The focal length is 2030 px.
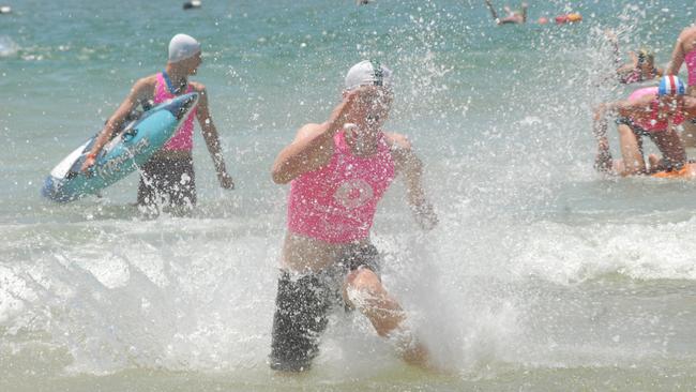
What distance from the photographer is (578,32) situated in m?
51.6

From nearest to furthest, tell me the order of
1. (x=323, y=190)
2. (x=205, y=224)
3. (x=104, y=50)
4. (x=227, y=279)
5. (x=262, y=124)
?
(x=323, y=190), (x=227, y=279), (x=205, y=224), (x=262, y=124), (x=104, y=50)

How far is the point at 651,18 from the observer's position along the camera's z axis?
174 ft

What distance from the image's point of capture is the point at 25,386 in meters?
10.1

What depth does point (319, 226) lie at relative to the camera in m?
9.39

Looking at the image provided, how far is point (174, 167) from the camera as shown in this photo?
1691cm

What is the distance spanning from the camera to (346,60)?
4628 centimetres

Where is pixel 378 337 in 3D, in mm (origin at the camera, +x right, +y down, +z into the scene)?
(154, 717, 10242)

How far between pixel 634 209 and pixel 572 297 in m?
4.46

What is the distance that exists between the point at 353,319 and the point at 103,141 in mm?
7317

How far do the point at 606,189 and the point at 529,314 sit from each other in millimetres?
7199

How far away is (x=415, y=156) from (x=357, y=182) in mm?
651

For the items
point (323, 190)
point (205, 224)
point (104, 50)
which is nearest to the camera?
point (323, 190)

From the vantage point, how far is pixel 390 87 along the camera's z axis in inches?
355

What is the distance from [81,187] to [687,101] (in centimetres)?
564

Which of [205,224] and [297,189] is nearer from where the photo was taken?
[297,189]

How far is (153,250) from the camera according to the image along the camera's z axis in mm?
14711

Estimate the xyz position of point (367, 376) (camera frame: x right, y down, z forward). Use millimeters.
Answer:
(98, 890, 10008)

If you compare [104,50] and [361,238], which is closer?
[361,238]

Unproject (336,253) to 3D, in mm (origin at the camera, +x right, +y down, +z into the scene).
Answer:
(-52, 267, 9445)

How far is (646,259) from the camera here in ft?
46.0

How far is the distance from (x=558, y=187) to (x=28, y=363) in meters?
9.23

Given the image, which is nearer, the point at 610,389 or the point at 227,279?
the point at 610,389
